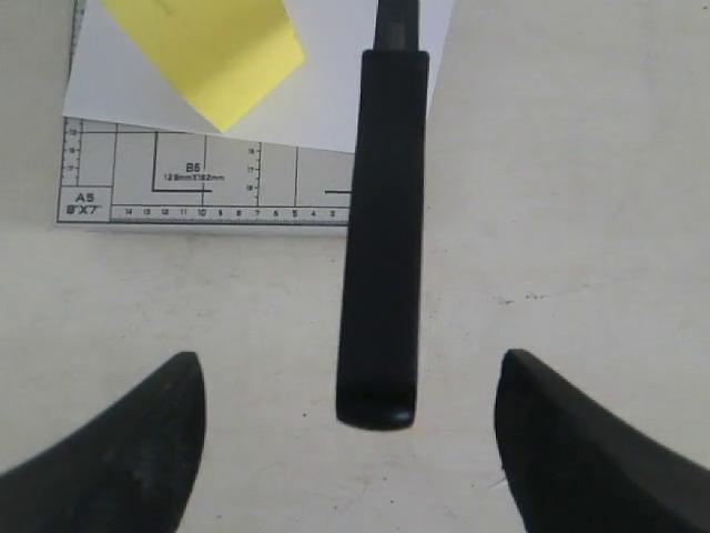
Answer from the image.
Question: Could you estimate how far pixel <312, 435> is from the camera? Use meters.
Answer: 0.313

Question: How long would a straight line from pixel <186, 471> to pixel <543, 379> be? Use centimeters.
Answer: 7.0

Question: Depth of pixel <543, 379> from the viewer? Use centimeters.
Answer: 10.1

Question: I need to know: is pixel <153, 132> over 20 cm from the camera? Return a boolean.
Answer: true

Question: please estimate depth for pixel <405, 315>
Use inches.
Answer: 4.9

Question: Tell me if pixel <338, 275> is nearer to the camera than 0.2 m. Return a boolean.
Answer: false

